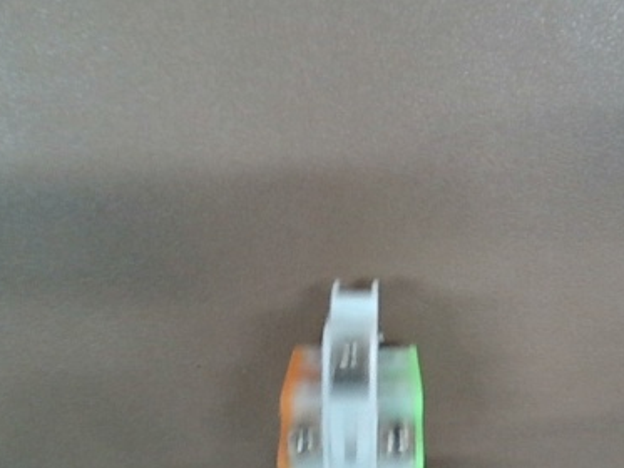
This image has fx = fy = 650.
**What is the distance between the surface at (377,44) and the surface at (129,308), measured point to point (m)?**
0.085

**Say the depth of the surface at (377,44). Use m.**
0.144

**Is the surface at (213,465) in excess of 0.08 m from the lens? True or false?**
True

